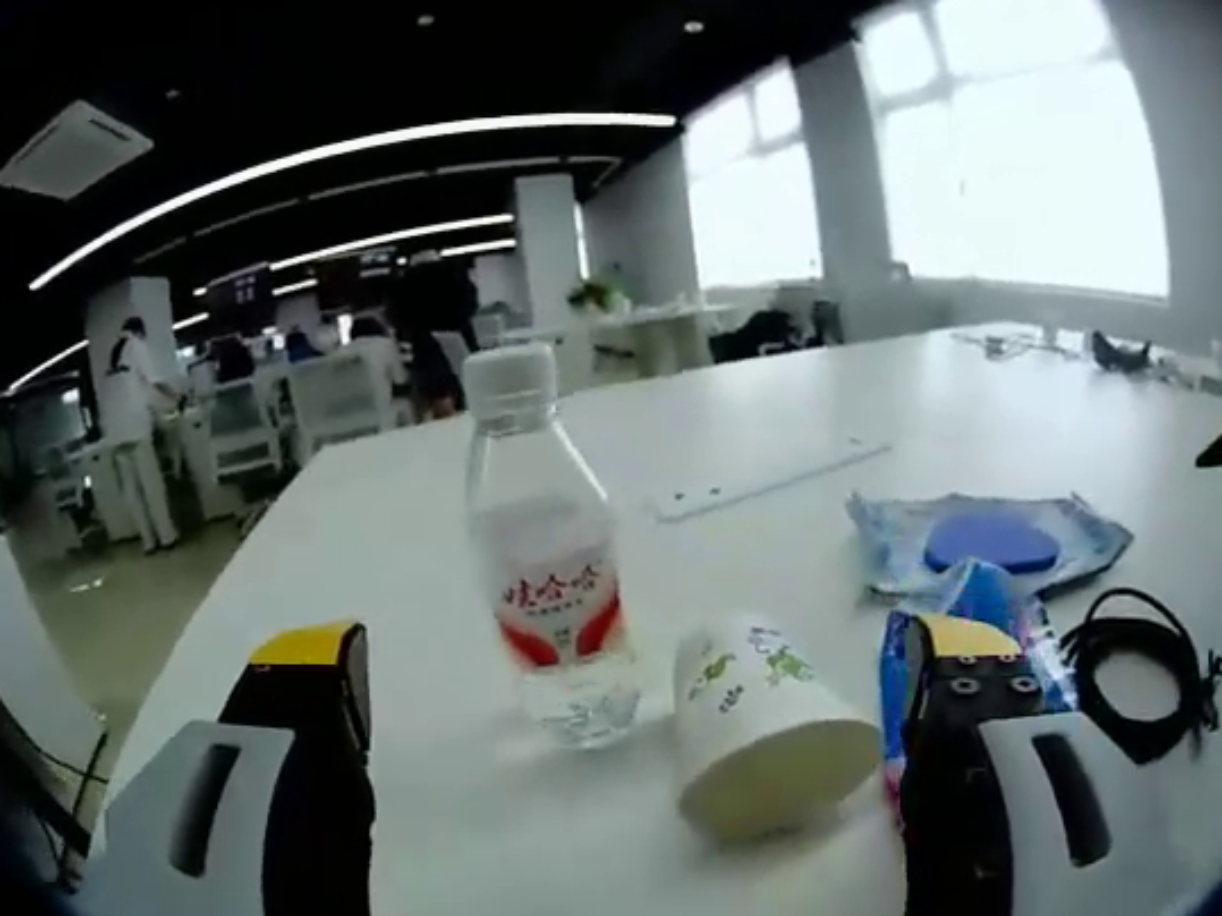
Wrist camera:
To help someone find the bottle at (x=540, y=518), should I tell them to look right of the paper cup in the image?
no

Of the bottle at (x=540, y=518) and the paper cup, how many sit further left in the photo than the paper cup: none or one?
one

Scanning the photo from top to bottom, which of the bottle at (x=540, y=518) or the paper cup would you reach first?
the bottle

